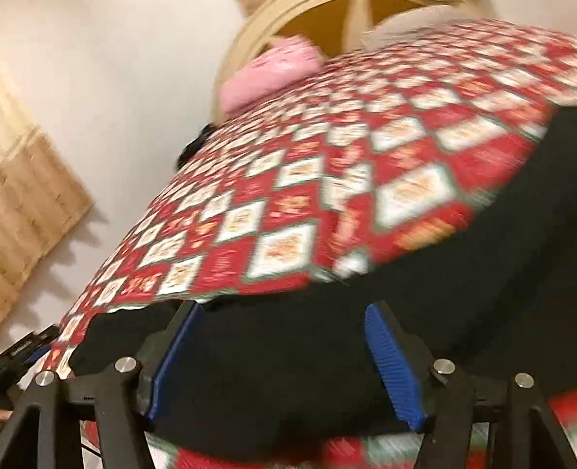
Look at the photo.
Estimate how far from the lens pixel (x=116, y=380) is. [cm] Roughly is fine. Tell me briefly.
Approximately 7 centimetres.
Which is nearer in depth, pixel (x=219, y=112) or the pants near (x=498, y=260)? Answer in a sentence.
Pretty sure it's the pants near (x=498, y=260).
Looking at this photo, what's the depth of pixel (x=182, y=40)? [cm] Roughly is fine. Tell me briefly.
Depth: 176 centimetres.
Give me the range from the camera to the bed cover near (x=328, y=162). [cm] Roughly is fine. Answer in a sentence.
The camera is 51 centimetres from the bed cover near (x=328, y=162).
